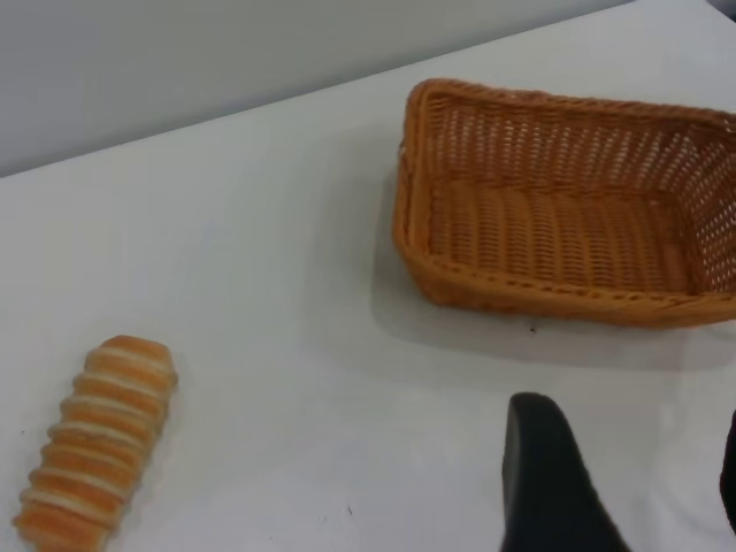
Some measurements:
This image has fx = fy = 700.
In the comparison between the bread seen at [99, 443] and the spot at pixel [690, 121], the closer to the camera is the bread seen at [99, 443].
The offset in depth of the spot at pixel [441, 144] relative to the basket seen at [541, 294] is 13.8 centimetres.
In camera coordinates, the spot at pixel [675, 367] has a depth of 56.7 centimetres.
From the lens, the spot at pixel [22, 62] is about 56.2 centimetres away.
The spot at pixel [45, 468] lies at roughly 42.4 centimetres from the camera.
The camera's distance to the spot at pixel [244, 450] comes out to 48.3 centimetres.
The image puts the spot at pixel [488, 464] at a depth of 49.9 centimetres.
